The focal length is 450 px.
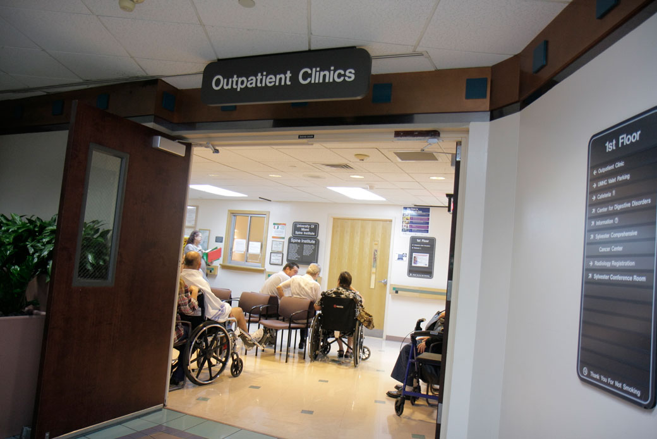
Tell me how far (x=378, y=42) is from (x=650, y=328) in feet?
6.49

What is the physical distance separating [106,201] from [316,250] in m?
6.22

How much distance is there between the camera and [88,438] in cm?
298

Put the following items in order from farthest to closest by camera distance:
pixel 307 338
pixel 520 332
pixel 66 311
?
pixel 307 338, pixel 66 311, pixel 520 332

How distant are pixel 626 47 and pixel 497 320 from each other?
156cm

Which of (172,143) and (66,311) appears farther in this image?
(172,143)

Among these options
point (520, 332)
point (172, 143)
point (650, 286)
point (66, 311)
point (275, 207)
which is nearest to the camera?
point (650, 286)

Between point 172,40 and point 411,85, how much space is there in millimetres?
1557

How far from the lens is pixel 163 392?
374cm

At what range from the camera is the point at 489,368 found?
2.65 meters

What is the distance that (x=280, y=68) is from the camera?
2854mm

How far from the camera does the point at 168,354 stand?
12.2 ft

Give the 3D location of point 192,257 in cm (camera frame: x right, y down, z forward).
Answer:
(-147, 41, 492)

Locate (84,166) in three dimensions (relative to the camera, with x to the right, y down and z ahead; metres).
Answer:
(-1.58, -0.34, 2.93)

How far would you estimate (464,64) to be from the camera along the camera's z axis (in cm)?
287

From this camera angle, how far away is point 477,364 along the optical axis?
2.71 meters

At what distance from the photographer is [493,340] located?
265cm

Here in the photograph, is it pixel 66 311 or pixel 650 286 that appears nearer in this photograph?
pixel 650 286

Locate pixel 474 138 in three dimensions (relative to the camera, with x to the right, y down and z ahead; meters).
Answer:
(0.92, -0.51, 2.84)

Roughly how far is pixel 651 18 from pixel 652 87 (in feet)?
0.88

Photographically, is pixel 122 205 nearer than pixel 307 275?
Yes

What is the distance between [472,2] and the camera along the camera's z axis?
2.15 m

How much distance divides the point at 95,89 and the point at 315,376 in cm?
382
